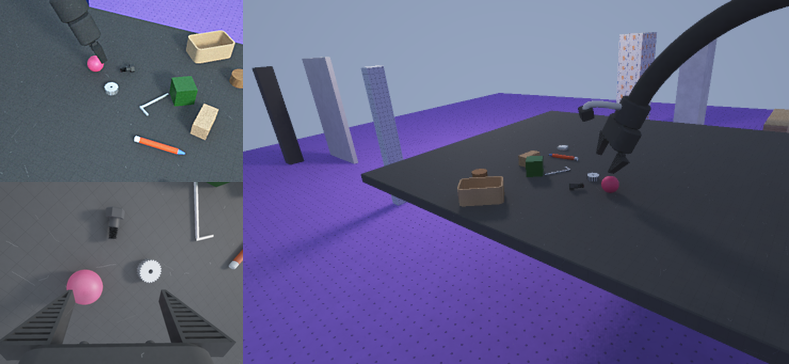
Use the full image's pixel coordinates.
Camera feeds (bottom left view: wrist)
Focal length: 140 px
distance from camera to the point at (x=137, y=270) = 19.6 cm
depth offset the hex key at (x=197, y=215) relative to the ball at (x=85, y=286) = 5.0 cm
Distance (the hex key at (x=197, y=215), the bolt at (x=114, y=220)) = 11.8 cm
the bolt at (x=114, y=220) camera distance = 15.8 cm
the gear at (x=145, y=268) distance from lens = 18.6 cm
